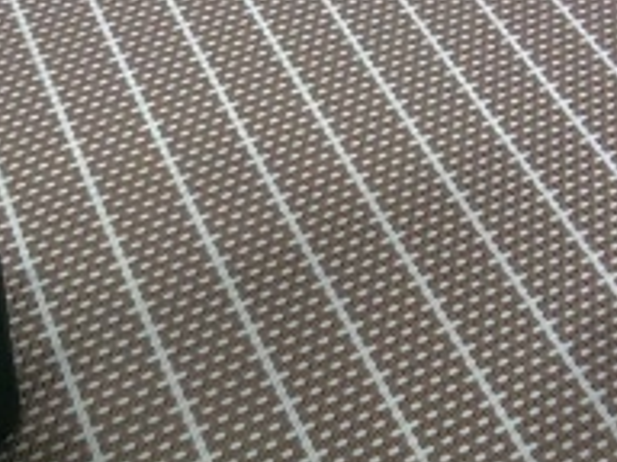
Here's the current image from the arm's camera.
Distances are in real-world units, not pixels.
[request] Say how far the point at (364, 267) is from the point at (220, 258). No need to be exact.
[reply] 22 mm.
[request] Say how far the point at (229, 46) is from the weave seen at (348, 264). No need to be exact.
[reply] 46 mm.
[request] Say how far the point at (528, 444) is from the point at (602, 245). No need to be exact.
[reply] 34 mm.
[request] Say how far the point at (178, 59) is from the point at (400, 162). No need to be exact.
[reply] 42 mm.
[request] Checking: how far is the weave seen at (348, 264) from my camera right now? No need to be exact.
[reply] 104 mm.
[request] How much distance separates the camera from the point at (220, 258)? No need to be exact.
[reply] 104 mm.
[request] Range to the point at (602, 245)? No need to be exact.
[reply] 107 mm.
